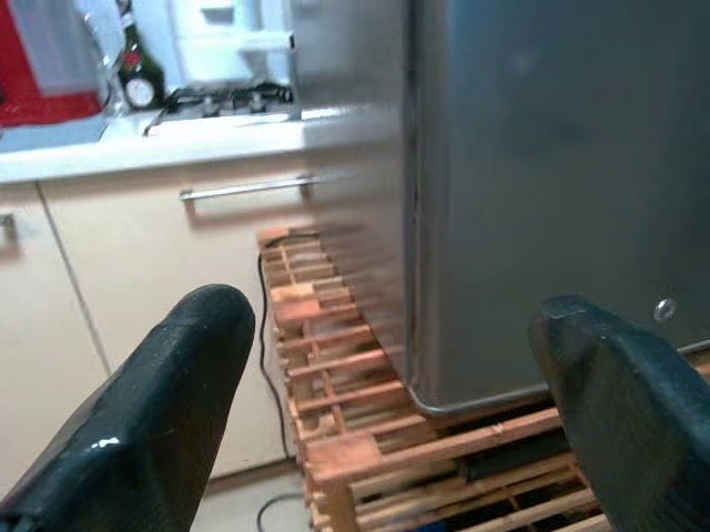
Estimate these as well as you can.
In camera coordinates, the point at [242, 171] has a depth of 70.0 cm.
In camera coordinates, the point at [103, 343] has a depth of 76.0 cm.
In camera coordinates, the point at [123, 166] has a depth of 64.9 cm.
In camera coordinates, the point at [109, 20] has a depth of 84.7 cm.
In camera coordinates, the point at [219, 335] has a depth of 8.3 cm.
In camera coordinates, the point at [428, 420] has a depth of 37.4 cm.
